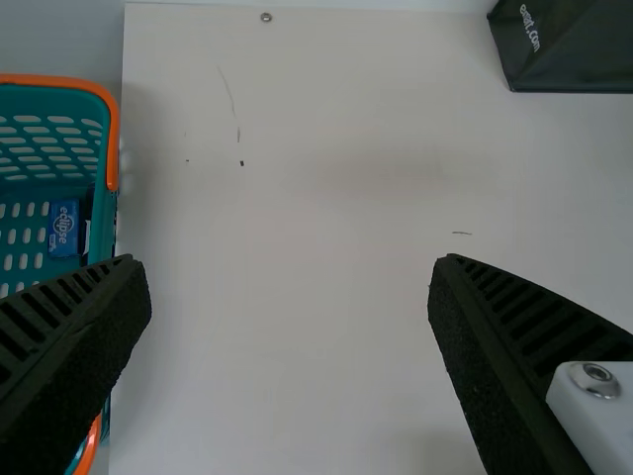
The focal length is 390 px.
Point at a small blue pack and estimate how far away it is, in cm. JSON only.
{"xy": [64, 210], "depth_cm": 49.4}
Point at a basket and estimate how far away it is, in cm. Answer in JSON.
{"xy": [57, 121], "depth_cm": 41.5}
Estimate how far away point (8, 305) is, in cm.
8.4
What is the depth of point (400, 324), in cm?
39.1
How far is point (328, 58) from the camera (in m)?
0.482
